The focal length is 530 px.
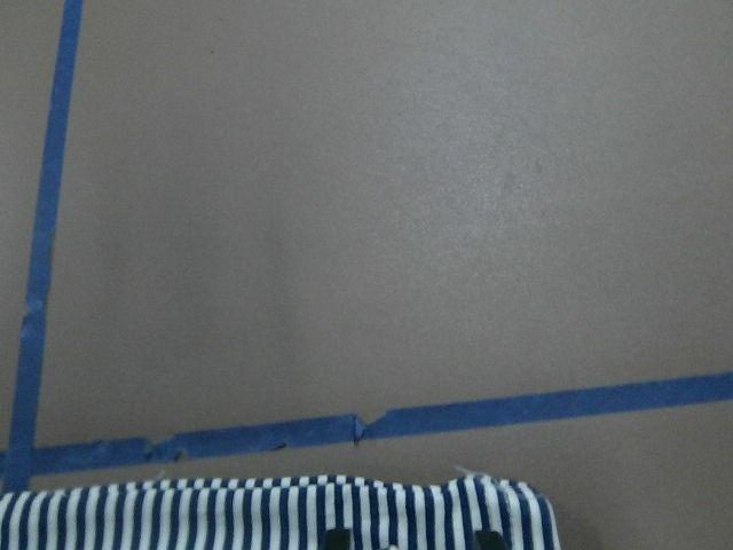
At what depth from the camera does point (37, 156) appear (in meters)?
0.247

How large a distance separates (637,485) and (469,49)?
203 mm

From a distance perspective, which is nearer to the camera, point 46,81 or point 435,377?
point 435,377

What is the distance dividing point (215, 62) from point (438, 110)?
113mm

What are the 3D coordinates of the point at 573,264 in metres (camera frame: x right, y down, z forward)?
(0.084, -0.004, 0.216)

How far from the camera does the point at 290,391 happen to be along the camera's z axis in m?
0.203

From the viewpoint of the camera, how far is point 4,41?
27.4 cm

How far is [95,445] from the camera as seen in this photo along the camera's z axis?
7.82 inches

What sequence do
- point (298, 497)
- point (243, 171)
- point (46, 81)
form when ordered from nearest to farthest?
point (298, 497) < point (243, 171) < point (46, 81)

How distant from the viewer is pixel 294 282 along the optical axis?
0.219 m

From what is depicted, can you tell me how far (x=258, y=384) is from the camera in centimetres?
20.4

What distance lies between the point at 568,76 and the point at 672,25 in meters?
0.062

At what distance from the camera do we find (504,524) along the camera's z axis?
0.174 metres

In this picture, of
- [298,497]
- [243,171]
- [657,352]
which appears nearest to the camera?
[298,497]

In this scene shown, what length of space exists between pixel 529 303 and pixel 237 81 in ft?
0.564

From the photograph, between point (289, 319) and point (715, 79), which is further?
point (715, 79)

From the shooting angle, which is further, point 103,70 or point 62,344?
point 103,70

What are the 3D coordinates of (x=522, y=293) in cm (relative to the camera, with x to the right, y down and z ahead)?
(6.2, 0.8, 21.3)

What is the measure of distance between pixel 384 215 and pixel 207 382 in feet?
0.325

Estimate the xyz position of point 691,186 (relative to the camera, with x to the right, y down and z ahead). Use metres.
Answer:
(0.139, -0.037, 0.227)

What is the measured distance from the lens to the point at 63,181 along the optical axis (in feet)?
0.791

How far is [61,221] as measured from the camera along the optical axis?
0.767 feet

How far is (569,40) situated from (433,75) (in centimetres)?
7.0
